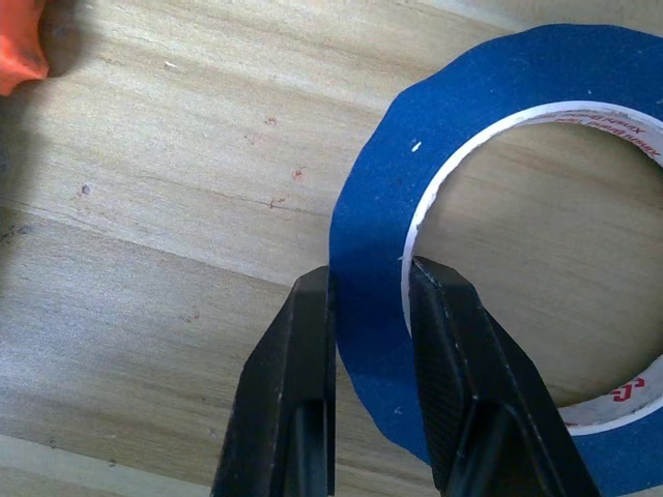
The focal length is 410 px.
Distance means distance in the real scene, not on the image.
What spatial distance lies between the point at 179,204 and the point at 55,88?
0.043 m

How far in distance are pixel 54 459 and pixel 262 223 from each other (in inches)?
3.41

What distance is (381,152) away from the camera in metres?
0.098

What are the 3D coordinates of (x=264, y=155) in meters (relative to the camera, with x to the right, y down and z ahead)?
(-0.016, -0.024, 0.107)

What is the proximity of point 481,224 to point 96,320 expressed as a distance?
10.6 centimetres

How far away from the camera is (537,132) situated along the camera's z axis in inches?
4.30

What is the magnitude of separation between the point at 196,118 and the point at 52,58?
0.038m

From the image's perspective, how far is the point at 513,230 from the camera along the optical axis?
0.110 meters

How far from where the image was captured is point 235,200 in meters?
0.107

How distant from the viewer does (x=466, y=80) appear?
9.6 cm

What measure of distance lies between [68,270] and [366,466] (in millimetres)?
95

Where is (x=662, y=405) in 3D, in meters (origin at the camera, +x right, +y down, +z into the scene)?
(0.083, 0.039, 0.100)

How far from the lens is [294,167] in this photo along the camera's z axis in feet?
0.352

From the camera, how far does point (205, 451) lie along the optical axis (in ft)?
0.365

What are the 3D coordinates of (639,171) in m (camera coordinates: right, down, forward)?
(0.087, -0.021, 0.112)

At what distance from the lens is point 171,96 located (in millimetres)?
105

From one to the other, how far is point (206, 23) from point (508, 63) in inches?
2.99

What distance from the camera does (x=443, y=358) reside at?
0.069 m
